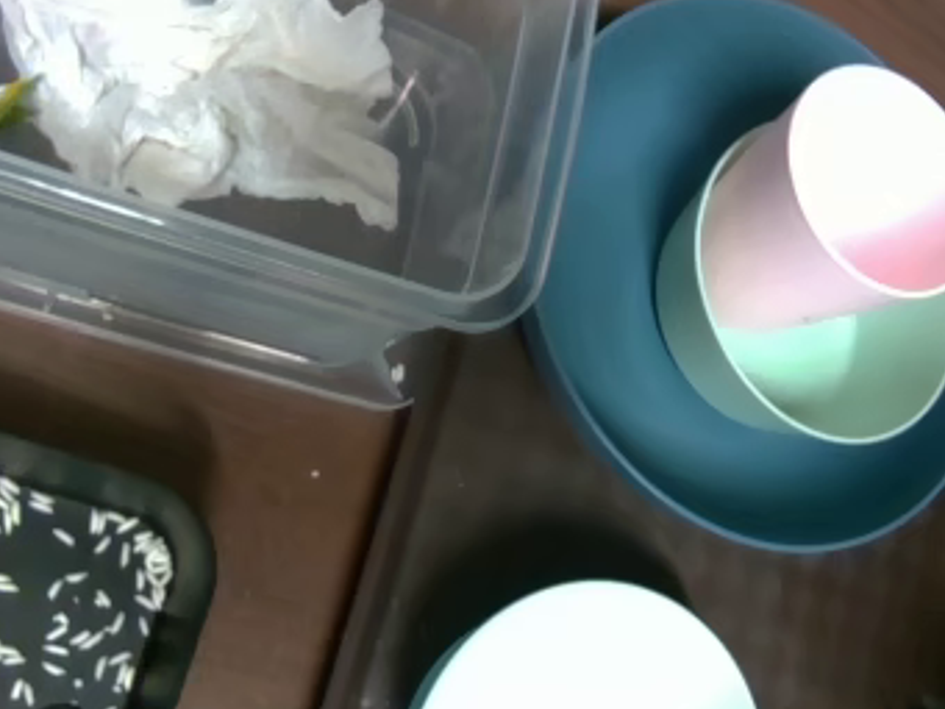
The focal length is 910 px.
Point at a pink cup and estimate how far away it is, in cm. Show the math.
Location: (846, 215)
Edge pixels: (809, 89), (860, 311)
Apparent size = sqrt((860 - 809)^2 + (311 - 89)^2) = 228 px
Real size: about 7.1 cm
Distance from the camera = focal length * real size / apparent size = 910 * 7.1 / 228 = 28.3 cm
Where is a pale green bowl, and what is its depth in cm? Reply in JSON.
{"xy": [840, 382], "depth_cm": 34.7}
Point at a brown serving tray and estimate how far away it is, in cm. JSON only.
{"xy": [863, 626], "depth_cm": 36.7}
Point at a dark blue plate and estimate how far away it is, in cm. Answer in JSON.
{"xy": [704, 65], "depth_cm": 34.2}
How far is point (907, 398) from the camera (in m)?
0.337
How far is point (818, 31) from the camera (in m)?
0.344
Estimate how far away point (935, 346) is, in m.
0.341
